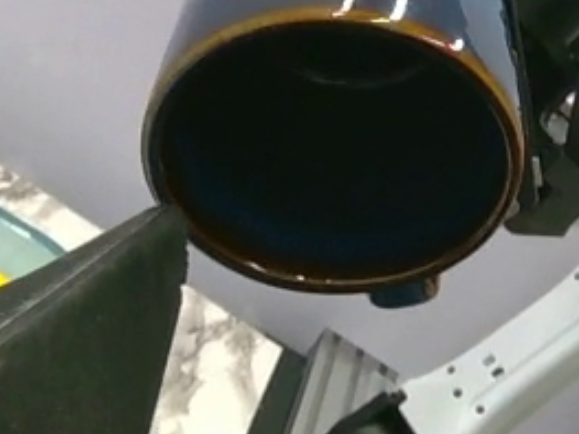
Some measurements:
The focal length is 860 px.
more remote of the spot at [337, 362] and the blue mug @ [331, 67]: The spot at [337, 362].
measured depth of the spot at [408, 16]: 0.13 m.
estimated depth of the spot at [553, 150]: 0.36 m.
